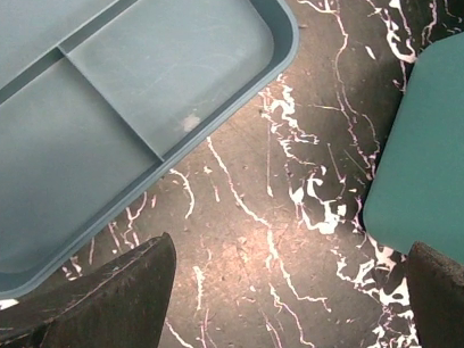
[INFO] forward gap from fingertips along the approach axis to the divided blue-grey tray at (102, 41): 13.1 centimeters.
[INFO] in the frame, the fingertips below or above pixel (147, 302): Above.
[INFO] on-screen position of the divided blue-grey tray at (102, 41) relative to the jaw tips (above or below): Above.
